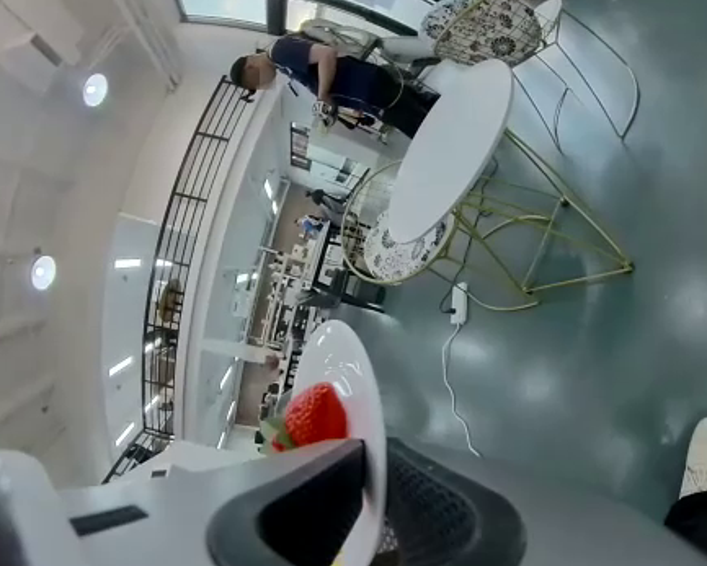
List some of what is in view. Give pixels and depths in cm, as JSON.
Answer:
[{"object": "plate", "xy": [348, 387], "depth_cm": 12.2}, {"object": "strawberry", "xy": [314, 416], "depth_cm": 12.2}]

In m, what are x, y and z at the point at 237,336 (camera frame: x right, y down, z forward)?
(-2.473, 1.082, 4.943)

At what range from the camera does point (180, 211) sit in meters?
4.28

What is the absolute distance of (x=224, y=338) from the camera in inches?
186.56

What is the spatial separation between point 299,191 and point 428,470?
245.85 inches

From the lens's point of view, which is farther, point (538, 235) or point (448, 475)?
point (538, 235)

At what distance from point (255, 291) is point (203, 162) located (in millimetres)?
2714

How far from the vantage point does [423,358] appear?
4.796ft

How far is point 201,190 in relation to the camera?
4.31m

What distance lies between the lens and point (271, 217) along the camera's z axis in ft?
18.73

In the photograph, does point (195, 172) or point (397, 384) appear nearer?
point (397, 384)

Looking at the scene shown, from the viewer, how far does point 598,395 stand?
1.594ft

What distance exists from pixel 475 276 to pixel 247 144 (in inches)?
192.90

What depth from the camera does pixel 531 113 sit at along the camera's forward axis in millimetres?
1113

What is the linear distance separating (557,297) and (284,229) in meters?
5.69

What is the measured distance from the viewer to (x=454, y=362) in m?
1.18

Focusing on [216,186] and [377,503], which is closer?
[377,503]

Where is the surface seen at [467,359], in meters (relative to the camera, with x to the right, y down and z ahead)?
(0.567, 0.371, 1.103)
